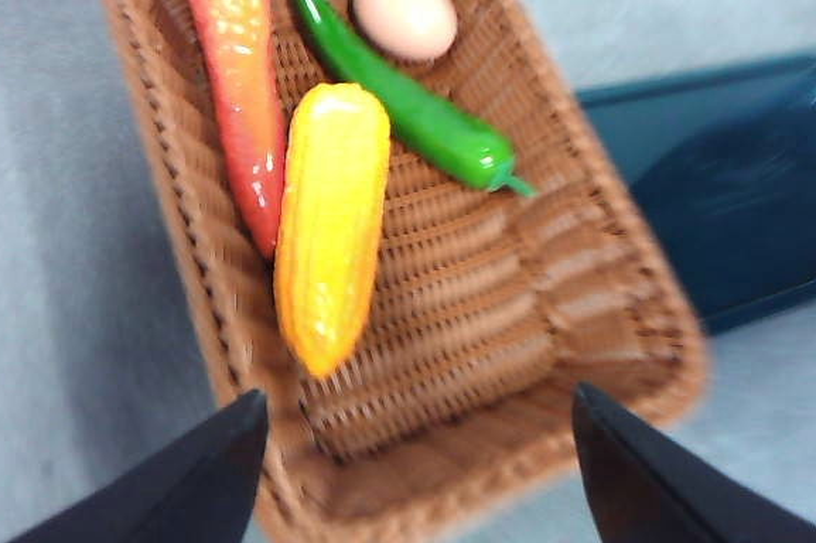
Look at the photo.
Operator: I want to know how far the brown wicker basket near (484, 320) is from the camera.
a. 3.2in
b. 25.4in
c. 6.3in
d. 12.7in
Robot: d
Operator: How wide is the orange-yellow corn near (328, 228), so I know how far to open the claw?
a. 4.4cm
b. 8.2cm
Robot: a
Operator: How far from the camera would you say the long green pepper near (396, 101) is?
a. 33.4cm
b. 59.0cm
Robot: a
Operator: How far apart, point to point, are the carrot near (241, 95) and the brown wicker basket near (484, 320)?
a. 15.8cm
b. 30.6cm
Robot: a
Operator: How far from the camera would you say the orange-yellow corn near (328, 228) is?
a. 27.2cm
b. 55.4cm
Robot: a
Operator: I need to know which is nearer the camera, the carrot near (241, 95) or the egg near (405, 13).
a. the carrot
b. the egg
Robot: a
